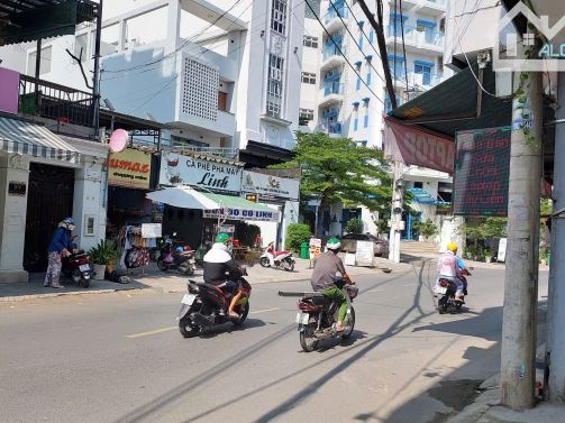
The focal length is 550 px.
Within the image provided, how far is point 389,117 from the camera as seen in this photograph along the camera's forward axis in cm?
759

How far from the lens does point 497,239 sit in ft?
131

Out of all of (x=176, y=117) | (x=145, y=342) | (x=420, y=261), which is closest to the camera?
(x=145, y=342)

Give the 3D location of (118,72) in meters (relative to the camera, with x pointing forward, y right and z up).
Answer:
(30.57, -9.18, 7.80)

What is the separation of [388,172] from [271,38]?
10.8 m

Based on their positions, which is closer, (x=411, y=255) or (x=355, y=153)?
(x=355, y=153)

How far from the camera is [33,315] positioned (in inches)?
368

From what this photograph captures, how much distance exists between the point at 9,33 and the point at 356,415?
48.2ft

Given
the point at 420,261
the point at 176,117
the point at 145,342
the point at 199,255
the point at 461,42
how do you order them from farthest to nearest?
the point at 420,261 → the point at 176,117 → the point at 199,255 → the point at 145,342 → the point at 461,42

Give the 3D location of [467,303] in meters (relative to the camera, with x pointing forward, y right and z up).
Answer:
(14.22, 4.80, -2.38)

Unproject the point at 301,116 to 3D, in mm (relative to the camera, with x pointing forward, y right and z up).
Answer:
(49549, 1724, 8634)

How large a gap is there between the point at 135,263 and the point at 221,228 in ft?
19.0

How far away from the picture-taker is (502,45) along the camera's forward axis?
220 inches

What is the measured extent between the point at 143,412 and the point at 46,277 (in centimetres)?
844

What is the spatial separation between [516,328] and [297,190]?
904 inches

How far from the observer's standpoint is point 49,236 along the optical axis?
1446 centimetres

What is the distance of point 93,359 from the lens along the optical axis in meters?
6.65

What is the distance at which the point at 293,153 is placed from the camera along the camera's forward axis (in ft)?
107

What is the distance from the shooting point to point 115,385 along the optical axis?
569 centimetres

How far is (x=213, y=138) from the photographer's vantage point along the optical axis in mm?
30185

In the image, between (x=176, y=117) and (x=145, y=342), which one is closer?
(x=145, y=342)

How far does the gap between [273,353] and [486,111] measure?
4.43m

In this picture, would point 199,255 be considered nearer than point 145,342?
No
